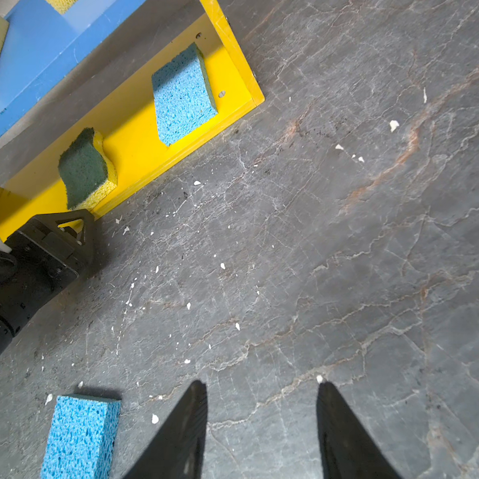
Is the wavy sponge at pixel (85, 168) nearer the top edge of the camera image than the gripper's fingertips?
yes
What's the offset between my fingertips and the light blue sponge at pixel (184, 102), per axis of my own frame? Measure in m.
0.099 metres left, 0.082 metres up, 0.292 metres forward
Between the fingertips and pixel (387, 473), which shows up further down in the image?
pixel (387, 473)
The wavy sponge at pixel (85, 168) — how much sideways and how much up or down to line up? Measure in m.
0.236 metres left, 0.010 metres up
